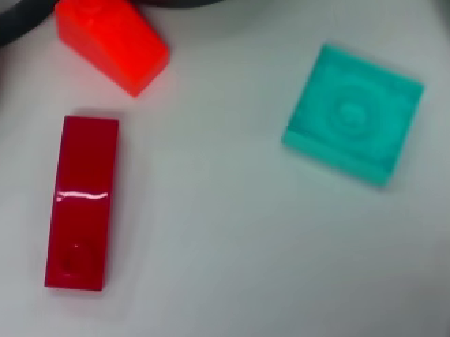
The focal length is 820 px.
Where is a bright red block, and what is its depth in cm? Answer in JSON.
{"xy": [100, 25], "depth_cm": 23.6}
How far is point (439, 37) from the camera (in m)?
0.249
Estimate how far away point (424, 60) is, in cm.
25.2
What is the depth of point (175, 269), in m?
0.222
